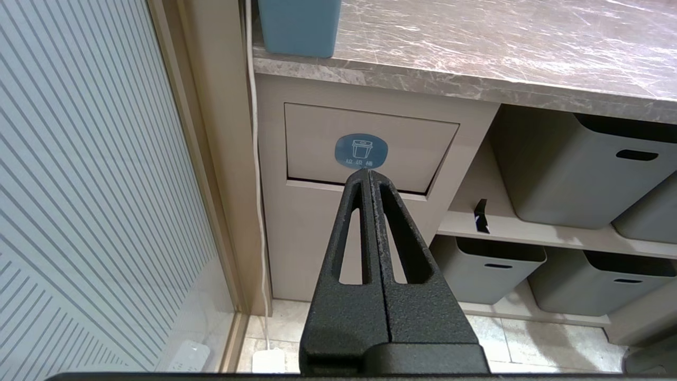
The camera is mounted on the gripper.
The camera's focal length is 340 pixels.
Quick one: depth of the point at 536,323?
1219 millimetres.

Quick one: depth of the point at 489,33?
619 millimetres.

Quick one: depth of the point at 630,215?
864 millimetres.

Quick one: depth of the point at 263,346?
1080 millimetres.

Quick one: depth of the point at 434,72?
502 millimetres.

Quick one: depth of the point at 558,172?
766 millimetres.

